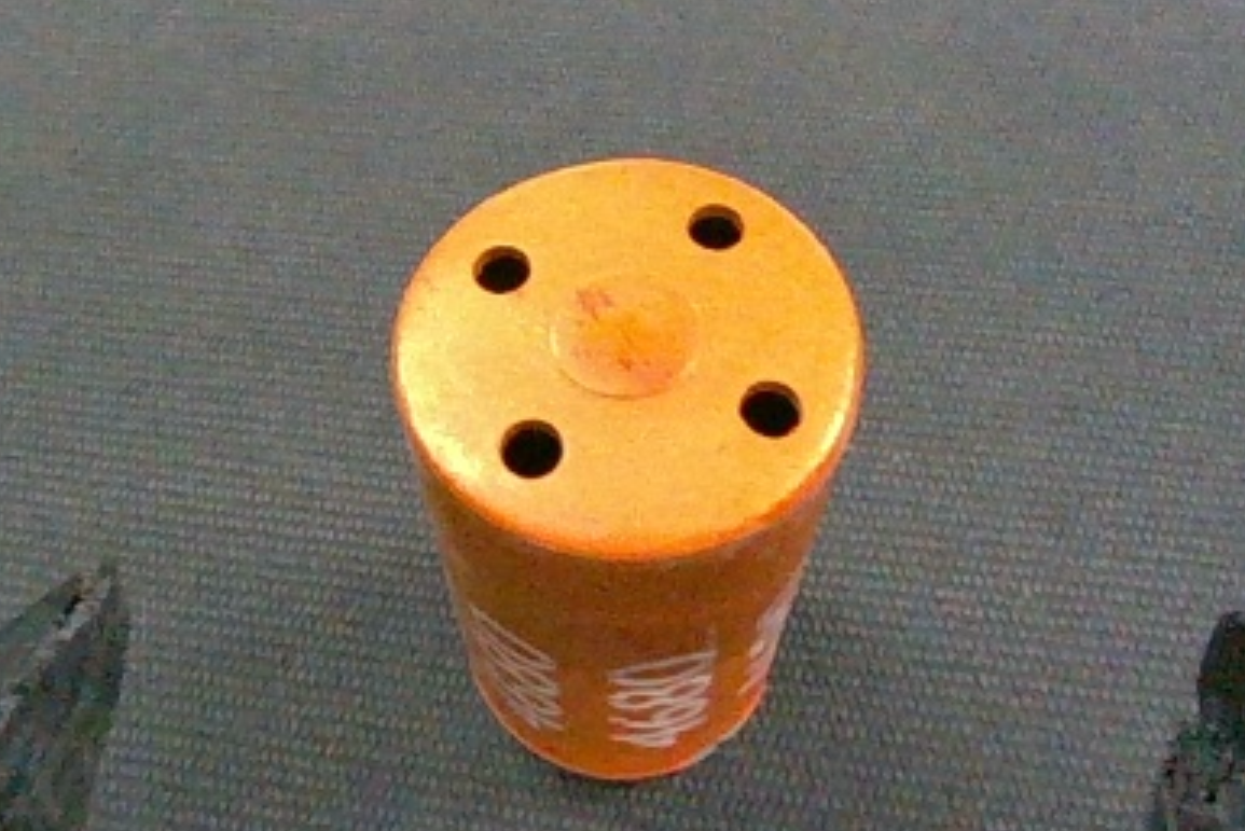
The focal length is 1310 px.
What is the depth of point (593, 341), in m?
0.126
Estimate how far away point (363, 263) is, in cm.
23.8
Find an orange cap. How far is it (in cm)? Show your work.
Pixel: (628, 344)
Edge pixels: (437, 521), (857, 403)
Span in pixels = sqrt((857 - 437)^2 + (521 - 403)^2) = 436 px
Physical span ≈ 4.1 cm
Distance from the camera = focal length * physical span / span in pixels = 1310 * 4.1 / 436 = 12.3 cm
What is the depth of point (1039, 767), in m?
0.179
